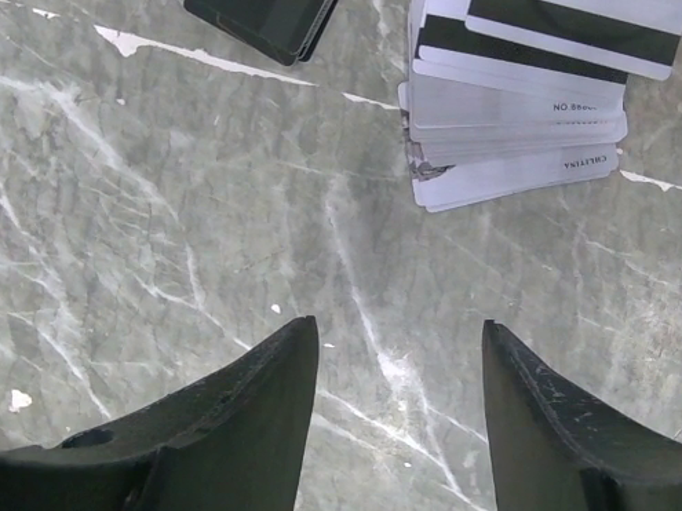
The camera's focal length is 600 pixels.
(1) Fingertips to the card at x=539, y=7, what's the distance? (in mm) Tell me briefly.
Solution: I'd put it at 162 millimetres.
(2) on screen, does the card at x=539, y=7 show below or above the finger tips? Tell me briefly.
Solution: In the frame, the card at x=539, y=7 is above the finger tips.
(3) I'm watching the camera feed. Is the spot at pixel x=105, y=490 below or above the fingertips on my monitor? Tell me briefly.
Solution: In the photo, the spot at pixel x=105, y=490 is below the fingertips.
